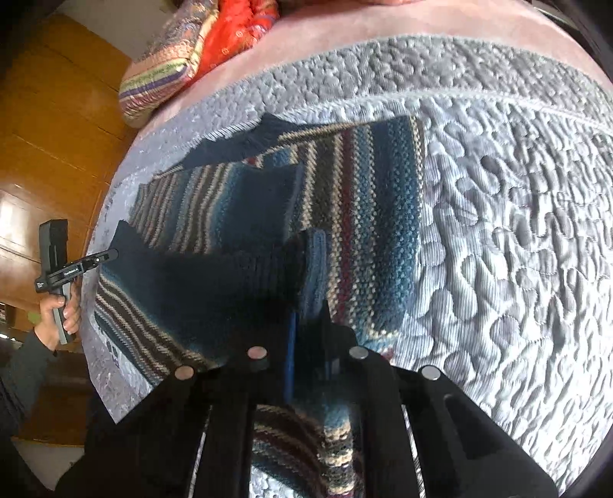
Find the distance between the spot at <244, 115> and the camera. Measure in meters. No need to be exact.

0.32 m

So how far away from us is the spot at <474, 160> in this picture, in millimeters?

159 mm

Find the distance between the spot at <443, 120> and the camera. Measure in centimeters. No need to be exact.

18 cm

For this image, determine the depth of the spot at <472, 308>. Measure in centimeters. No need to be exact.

14 cm

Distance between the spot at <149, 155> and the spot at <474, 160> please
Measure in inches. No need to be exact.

26 in

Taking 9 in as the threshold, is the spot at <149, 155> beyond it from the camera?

Yes

